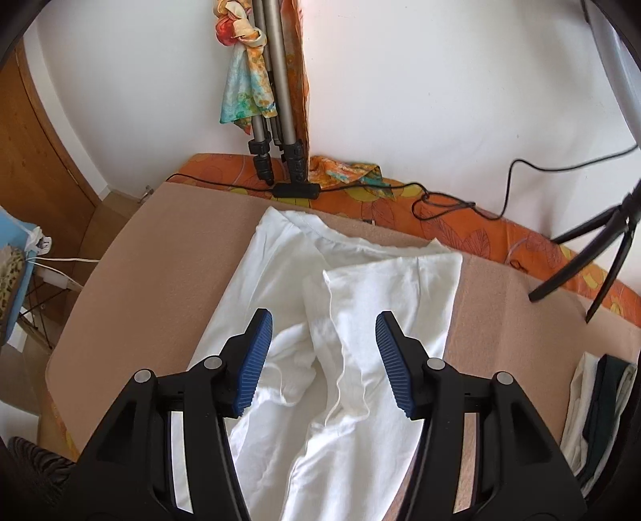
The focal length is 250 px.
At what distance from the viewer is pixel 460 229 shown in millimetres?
286

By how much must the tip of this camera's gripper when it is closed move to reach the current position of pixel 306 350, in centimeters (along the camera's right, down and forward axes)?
(-1.5, 5.0, 8.0)

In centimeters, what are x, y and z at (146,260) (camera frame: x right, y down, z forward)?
(-26.4, 0.9, 30.1)

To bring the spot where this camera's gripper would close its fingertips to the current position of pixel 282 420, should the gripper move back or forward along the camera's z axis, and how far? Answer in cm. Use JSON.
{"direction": "forward", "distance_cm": 5.1}

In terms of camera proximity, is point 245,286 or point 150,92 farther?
point 150,92

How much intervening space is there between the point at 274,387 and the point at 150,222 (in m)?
0.34

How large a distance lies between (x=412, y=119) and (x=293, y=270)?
229 mm

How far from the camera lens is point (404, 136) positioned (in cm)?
27.6

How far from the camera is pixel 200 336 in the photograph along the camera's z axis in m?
0.23

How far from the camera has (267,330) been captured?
109mm

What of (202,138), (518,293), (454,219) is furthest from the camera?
(202,138)

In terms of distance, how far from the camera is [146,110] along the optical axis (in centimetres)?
40.0

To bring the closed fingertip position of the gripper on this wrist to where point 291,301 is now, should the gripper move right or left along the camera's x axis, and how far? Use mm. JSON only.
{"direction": "left", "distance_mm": 32}

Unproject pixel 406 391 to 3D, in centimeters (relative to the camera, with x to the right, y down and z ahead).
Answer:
(2.9, 4.7, 7.1)

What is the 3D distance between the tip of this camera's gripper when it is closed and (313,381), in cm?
10.3

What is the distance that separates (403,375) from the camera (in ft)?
0.25

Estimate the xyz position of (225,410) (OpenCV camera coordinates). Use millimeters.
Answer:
(-31, 50, 62)

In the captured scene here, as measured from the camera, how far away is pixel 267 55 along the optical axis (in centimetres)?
19.6

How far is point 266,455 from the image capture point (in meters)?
0.16

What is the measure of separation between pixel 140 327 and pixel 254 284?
0.559 feet

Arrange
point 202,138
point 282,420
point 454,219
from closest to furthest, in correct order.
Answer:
1. point 282,420
2. point 454,219
3. point 202,138

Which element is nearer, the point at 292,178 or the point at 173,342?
the point at 173,342

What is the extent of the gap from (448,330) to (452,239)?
0.398 ft

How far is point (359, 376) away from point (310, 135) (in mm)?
315

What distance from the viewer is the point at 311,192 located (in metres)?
0.32

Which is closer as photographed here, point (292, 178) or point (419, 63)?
point (419, 63)

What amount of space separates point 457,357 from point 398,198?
0.21 metres
